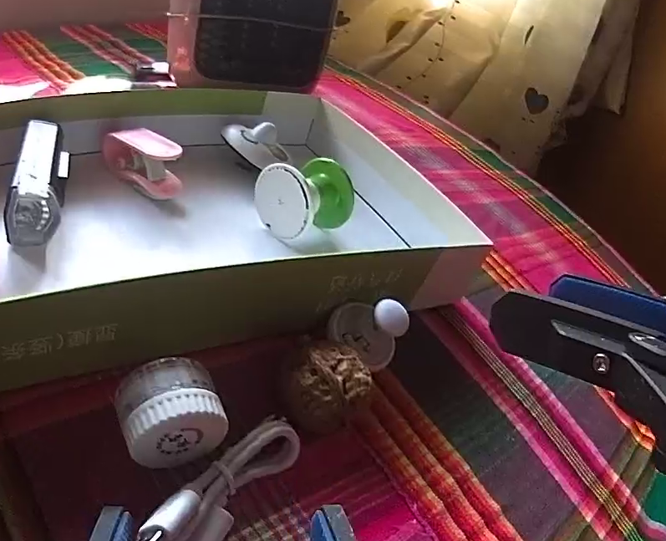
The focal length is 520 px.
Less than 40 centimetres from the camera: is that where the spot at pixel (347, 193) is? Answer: yes
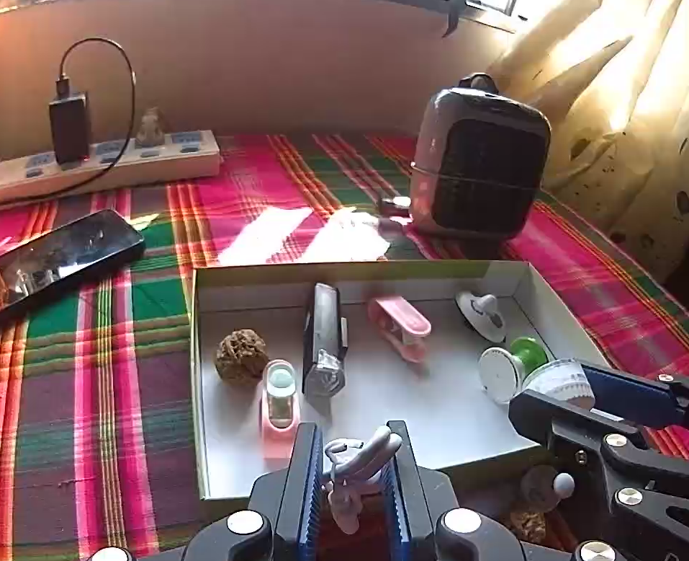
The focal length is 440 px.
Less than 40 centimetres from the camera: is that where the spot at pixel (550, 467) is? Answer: yes
